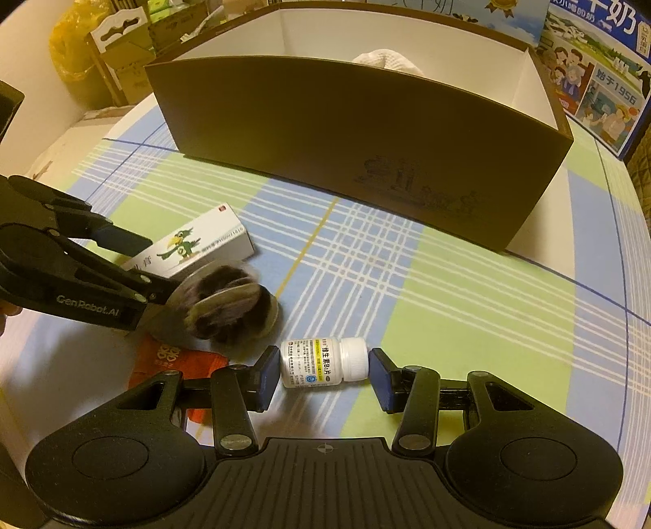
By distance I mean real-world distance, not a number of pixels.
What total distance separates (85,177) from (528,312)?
1.731 feet

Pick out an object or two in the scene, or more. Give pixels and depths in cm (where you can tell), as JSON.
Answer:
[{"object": "dark scrunchie", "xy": [228, 305], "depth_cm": 14.9}, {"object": "red packet", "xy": [175, 358], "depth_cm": 16.7}, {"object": "printed milk case", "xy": [598, 69]}, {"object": "small white pill bottle", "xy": [325, 362], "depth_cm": 14.1}]

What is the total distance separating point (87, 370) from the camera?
18.1 cm

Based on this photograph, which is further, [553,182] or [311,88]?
[553,182]

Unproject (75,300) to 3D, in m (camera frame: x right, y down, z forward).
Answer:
(-0.107, 0.008, 0.098)

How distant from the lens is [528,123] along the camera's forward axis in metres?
0.121

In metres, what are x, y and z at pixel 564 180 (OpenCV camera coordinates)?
(0.279, -0.117, 0.259)

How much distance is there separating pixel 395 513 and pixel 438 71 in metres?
0.432

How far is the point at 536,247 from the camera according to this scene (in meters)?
0.218

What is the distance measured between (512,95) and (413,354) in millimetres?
351

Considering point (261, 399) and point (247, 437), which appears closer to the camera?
point (247, 437)

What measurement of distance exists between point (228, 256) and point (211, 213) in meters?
0.037

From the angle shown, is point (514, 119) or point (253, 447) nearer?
point (253, 447)

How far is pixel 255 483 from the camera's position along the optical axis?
0.045 m

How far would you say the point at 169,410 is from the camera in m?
0.065

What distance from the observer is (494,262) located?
0.701ft

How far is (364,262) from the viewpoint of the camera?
21.9 centimetres

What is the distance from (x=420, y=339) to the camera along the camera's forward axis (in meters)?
0.188
